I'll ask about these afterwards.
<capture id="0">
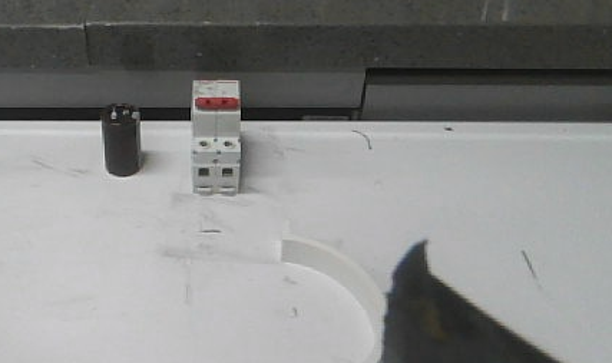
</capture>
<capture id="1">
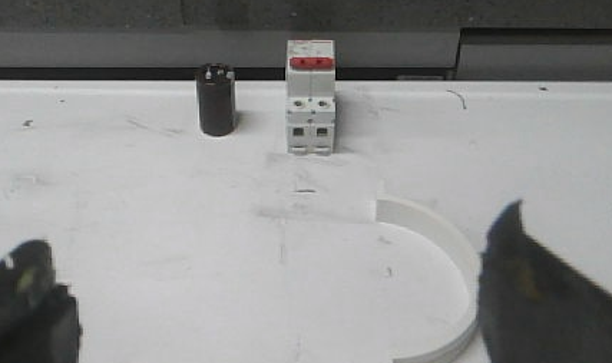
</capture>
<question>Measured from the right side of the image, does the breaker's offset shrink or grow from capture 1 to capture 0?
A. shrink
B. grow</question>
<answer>B.</answer>
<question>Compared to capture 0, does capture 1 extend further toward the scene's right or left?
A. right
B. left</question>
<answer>B.</answer>
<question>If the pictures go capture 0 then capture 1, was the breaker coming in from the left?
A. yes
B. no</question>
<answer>A.</answer>
